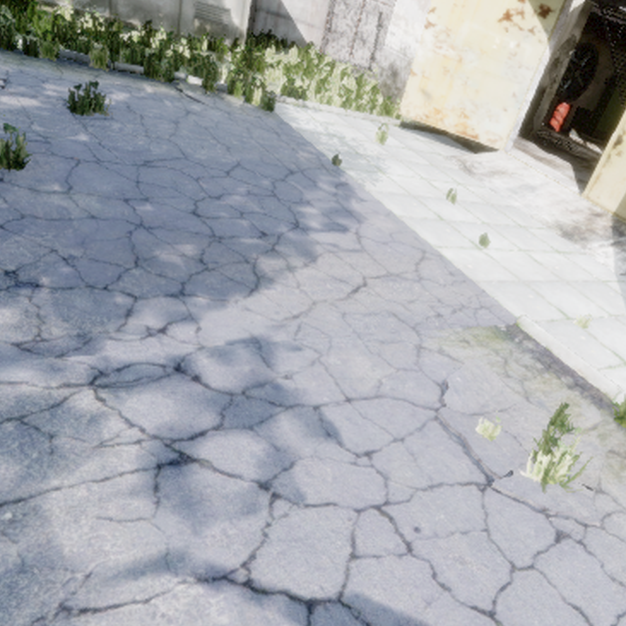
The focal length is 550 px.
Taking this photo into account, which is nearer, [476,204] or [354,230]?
[354,230]

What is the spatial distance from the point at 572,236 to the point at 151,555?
388 inches

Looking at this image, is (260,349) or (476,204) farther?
(476,204)

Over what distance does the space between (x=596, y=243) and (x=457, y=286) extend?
4.89 meters

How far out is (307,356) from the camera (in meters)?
4.88

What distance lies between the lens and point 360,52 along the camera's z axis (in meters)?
22.8

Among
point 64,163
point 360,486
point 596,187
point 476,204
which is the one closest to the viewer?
point 360,486

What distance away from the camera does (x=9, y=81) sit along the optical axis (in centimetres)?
929

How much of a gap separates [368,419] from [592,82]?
77.8 ft

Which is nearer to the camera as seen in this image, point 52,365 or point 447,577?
point 447,577

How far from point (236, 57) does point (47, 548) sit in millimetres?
14310

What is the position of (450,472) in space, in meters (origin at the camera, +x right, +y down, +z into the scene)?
(1.06, 1.23, 3.99)

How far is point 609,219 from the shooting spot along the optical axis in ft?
36.3

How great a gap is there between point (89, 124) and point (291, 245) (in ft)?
12.7

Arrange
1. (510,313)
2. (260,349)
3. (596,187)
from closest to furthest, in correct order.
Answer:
(260,349)
(510,313)
(596,187)

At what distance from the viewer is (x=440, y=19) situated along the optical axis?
508 inches

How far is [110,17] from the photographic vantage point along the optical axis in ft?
51.5

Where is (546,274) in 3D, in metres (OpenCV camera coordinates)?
(3.69, -0.60, 8.27)

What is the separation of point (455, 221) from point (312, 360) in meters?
5.48

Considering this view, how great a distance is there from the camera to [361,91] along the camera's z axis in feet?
54.6

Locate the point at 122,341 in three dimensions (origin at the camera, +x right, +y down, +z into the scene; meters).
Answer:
(-1.45, 0.24, 4.50)

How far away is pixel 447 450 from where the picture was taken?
165 inches

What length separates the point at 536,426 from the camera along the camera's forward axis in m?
4.72
